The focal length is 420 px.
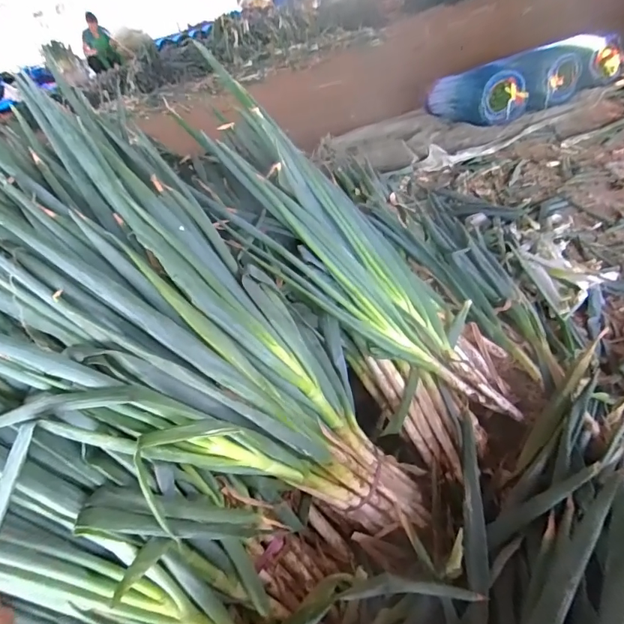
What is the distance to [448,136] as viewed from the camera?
7.442ft

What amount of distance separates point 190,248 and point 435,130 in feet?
7.450

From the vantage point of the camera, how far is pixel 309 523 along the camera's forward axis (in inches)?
30.27

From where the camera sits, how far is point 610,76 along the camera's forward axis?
214.3 centimetres

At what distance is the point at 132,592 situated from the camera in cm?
54.4

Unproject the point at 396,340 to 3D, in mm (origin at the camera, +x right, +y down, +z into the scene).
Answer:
(183, 61, 917)

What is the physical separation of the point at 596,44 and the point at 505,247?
4.933ft

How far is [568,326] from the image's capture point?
3.816 ft

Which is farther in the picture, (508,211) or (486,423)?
(508,211)

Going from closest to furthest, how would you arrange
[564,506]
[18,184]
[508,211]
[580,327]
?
[18,184] → [564,506] → [580,327] → [508,211]

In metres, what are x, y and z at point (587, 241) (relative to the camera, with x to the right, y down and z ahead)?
(0.926, -0.236, 1.423)

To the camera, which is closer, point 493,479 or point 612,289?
point 493,479

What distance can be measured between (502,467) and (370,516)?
1.012 ft

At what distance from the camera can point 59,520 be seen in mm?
552

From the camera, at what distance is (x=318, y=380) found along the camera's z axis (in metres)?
0.738

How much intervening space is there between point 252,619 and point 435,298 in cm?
75.2

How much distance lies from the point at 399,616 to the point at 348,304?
1.782ft

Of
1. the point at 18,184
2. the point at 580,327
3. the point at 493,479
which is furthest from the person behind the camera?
the point at 580,327

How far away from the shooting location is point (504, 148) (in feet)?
6.870

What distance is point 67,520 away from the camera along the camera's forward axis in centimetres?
55.7

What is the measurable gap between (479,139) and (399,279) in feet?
5.779

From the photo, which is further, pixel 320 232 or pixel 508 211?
pixel 508 211

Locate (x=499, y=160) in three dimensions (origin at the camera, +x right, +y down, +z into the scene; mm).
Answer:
(879, -707, 1981)
